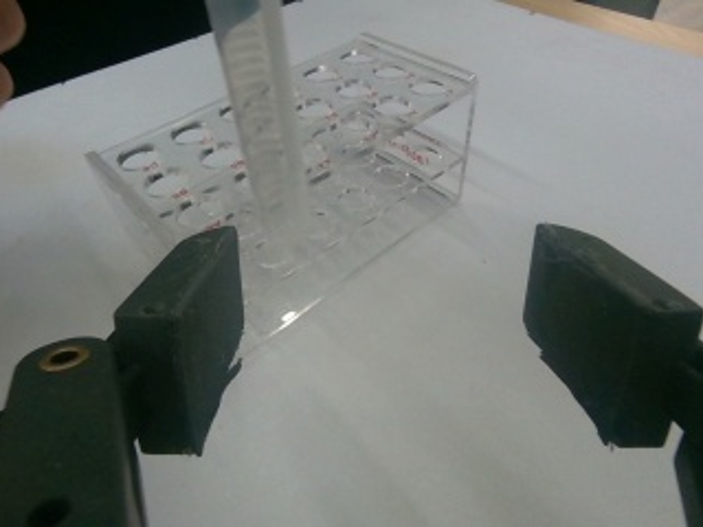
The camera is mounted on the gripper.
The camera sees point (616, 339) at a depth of 0.075 metres.
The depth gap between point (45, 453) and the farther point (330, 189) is 0.180 metres.
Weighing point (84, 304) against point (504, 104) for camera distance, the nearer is point (84, 304).
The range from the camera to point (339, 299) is 0.225 metres.
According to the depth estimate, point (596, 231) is 0.245 metres from the camera.
